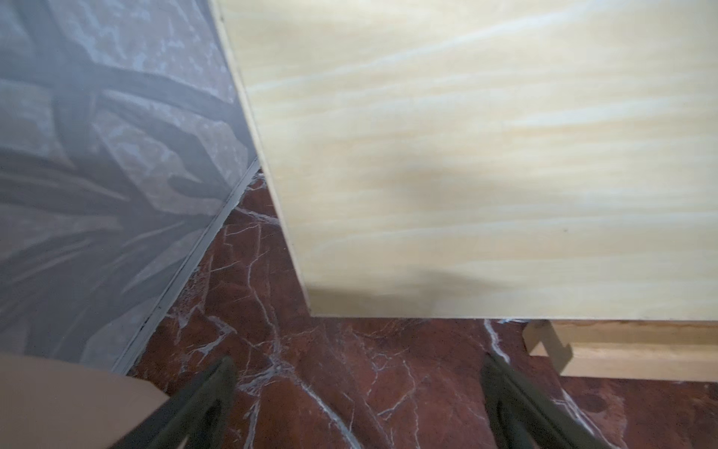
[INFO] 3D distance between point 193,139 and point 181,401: 26 cm
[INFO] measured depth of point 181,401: 7 cm
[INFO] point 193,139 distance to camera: 26 cm
